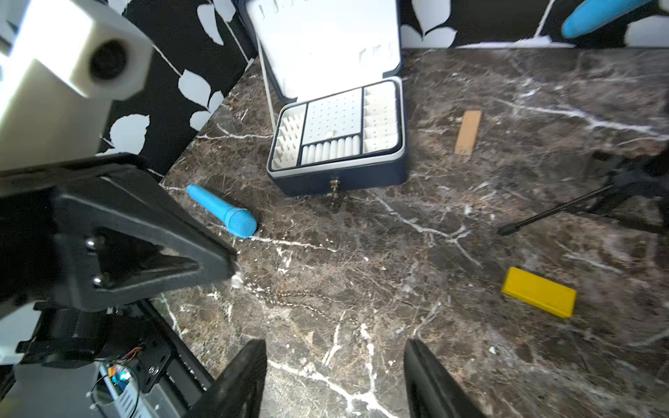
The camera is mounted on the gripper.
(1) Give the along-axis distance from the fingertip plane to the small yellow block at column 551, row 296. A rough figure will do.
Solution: 5 in forward.
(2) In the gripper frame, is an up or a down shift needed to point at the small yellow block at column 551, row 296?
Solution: You'd move down.
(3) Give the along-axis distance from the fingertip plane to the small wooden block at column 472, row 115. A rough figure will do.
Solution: 14 in forward.
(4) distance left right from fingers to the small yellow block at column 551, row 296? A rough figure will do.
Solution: Probably 9 in right.
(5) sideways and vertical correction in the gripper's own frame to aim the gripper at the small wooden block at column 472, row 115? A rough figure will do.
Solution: Go 9 in right and 2 in up.
